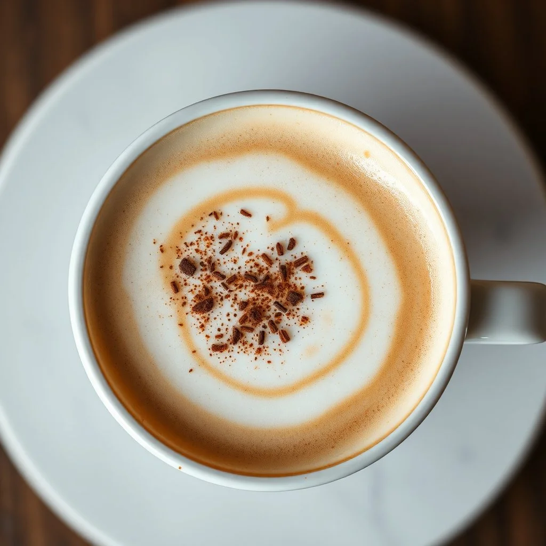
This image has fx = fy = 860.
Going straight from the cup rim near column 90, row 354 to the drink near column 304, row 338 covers 0.05 m.
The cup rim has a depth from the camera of 0.19 m.
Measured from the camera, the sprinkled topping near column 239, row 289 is 0.20 m away.
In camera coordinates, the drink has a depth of 0.20 m.
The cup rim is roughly 0.09 m across.
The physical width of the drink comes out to 0.09 m.
